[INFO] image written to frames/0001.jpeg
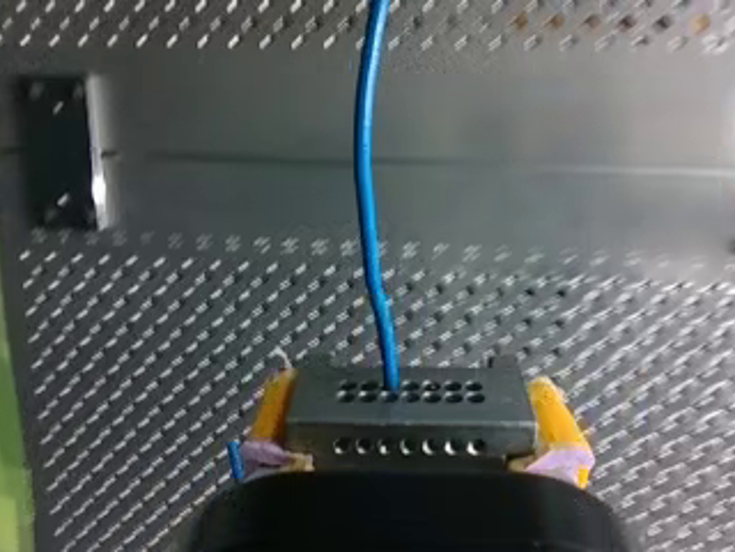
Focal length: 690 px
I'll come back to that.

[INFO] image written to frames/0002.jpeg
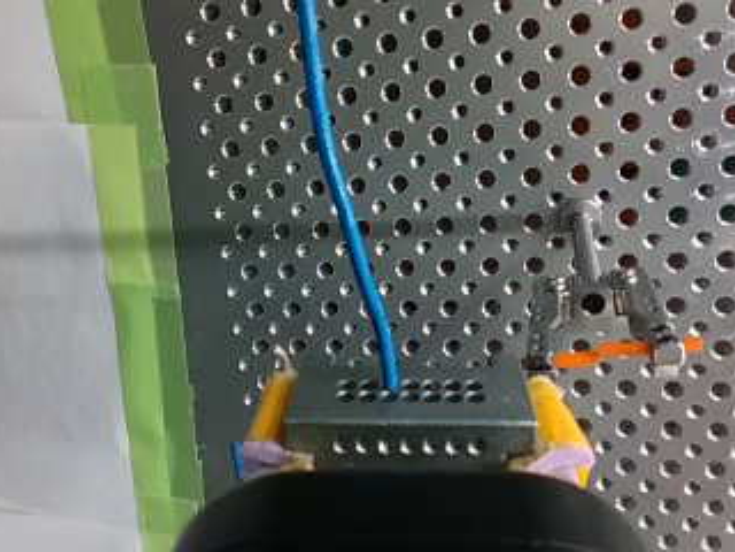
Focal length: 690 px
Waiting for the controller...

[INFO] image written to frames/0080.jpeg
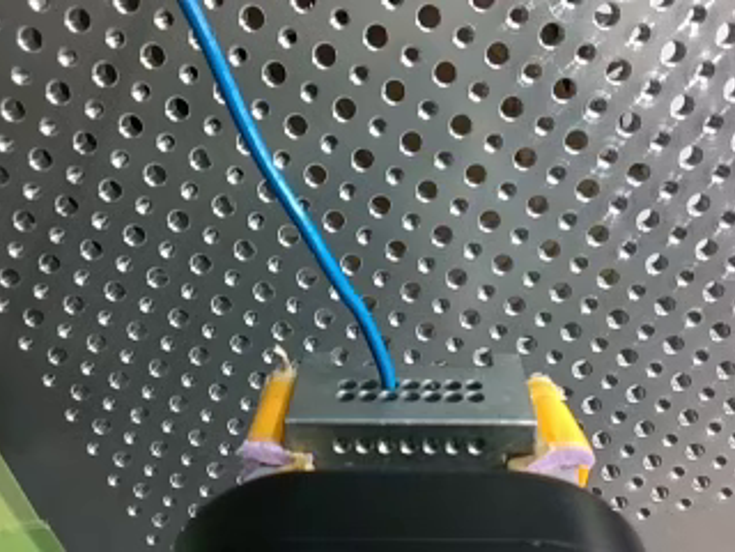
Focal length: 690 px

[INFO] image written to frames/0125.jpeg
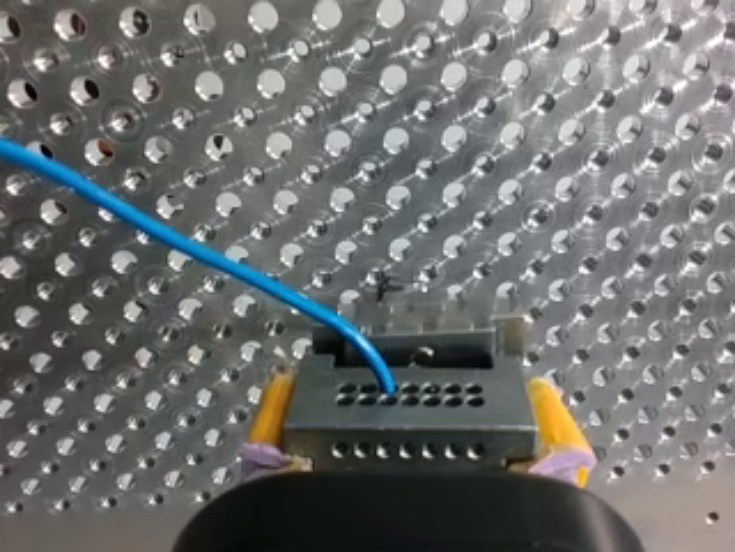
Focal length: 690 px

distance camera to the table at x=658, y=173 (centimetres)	24.1
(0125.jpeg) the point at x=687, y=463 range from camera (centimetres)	29.2
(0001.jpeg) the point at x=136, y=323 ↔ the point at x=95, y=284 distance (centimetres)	3.9
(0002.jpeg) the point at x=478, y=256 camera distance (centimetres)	31.7
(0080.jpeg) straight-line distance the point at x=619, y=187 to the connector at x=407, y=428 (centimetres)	19.3
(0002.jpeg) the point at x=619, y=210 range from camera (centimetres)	29.6
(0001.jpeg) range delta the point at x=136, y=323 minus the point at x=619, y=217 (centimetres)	8.1
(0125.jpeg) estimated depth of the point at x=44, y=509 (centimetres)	30.3
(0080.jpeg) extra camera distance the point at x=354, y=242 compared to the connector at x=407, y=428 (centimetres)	17.5
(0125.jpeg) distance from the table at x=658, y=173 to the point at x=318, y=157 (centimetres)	11.9
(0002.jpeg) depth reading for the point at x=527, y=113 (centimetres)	29.6
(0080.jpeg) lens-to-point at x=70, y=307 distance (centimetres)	31.0
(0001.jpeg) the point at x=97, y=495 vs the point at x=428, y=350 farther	point at x=97, y=495
